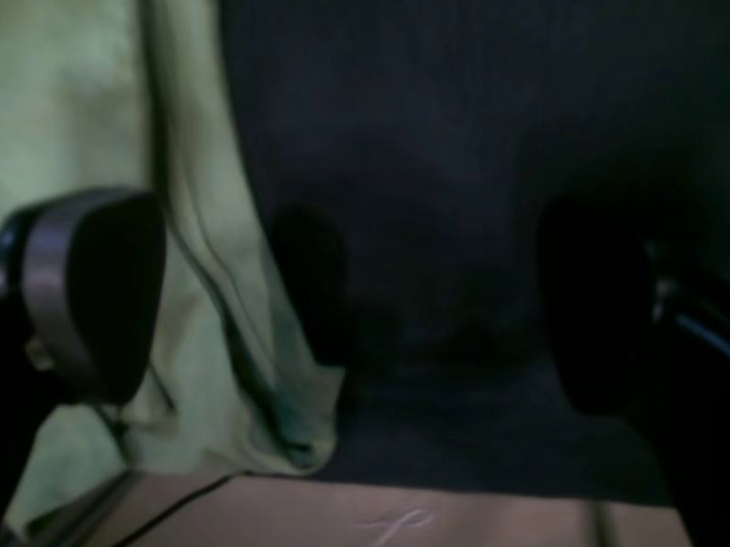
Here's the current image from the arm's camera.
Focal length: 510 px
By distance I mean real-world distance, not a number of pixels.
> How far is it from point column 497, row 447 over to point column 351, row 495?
roughly 3 inches
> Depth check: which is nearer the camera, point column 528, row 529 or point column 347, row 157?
point column 347, row 157
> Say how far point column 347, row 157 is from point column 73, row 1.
roughly 4 inches
